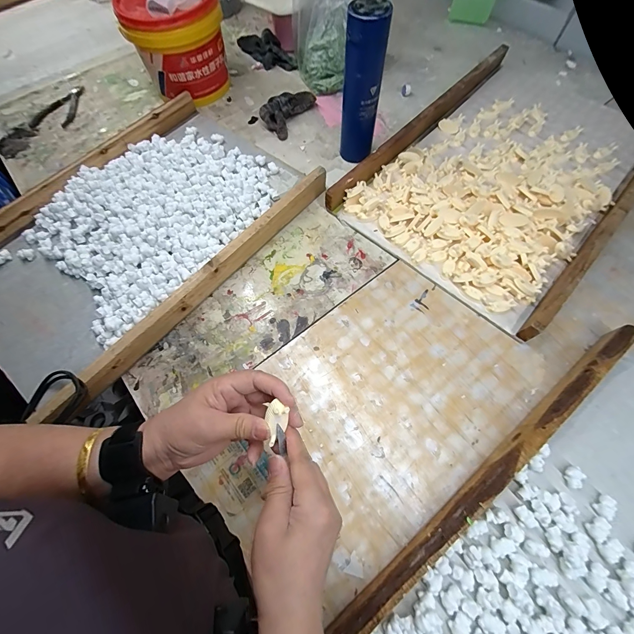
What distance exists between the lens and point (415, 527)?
36.5 centimetres

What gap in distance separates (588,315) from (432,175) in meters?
0.348

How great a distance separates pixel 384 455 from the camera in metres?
0.398

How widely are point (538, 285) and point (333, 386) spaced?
0.354 metres

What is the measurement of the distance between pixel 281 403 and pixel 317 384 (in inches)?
7.01

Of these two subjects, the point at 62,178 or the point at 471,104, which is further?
the point at 471,104

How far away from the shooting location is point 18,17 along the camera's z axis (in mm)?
864

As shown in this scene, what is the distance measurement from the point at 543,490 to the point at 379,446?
0.195 m

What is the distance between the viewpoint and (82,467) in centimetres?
25.3

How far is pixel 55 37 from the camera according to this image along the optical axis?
830 millimetres

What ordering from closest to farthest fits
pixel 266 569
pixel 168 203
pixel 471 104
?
1. pixel 266 569
2. pixel 168 203
3. pixel 471 104

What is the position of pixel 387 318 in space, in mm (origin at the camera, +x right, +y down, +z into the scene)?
(110, 4, 479)

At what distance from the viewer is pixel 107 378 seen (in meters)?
0.424

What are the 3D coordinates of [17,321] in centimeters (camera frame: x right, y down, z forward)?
(-47.8, 0.8, 47.4)

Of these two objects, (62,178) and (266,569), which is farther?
(62,178)

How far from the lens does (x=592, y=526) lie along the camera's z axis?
350 mm

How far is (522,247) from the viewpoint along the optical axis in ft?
1.612

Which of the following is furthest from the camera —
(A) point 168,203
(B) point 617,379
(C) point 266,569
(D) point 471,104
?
(D) point 471,104

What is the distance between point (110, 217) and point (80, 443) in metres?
0.428

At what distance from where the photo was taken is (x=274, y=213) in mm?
517

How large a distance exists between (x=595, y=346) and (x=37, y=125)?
1.142m

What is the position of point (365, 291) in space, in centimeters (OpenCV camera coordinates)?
(7.8, -4.0, 49.9)
